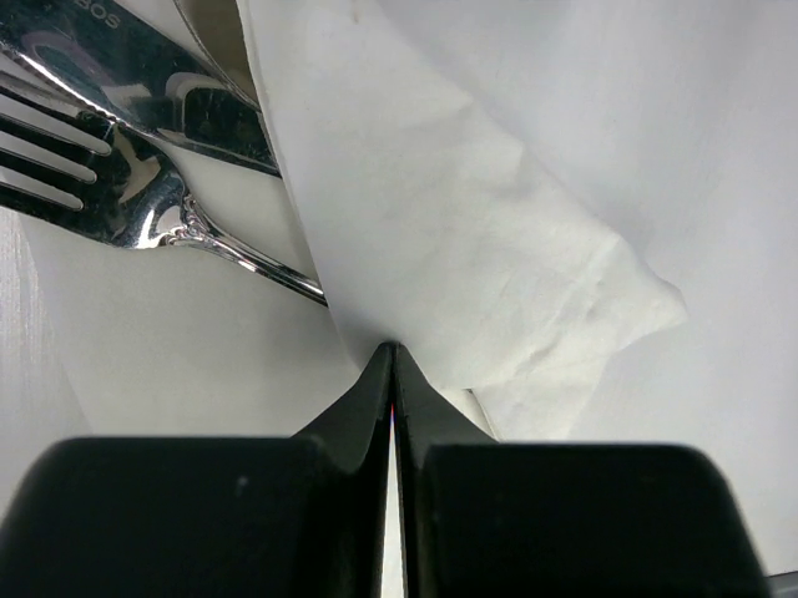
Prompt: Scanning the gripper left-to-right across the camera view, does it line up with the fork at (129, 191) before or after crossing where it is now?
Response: before

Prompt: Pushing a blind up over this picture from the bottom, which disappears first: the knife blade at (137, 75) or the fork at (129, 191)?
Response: the fork

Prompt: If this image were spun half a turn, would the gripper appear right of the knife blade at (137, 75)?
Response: no

